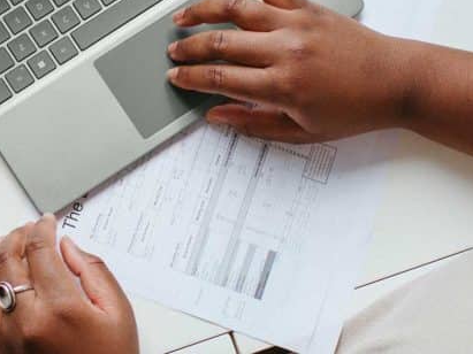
[request] Find the depth of the white paper document seen at (x=251, y=215). (Unit: mm) Answer in JSON.
[reply] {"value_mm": 1159}
[request] The spot at pixel (x=337, y=76) from the white paper document seen at (x=251, y=215), distance (mm)? Answer in JSON.
[reply] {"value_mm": 120}
[request] Find the distance between the spot at pixel (x=337, y=76) and the camera. (Unit: mm) Answer in JSON.
[reply] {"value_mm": 1154}
[request] Tell me the distance from the viewpoint to the spot at pixel (x=220, y=120). (Unit: mm) Answer in JSON.
[reply] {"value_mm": 1163}
[request] From this vantage point, how far off is the spot at pixel (x=413, y=144) (mm)? Answer in JSON.
[reply] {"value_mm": 1184}
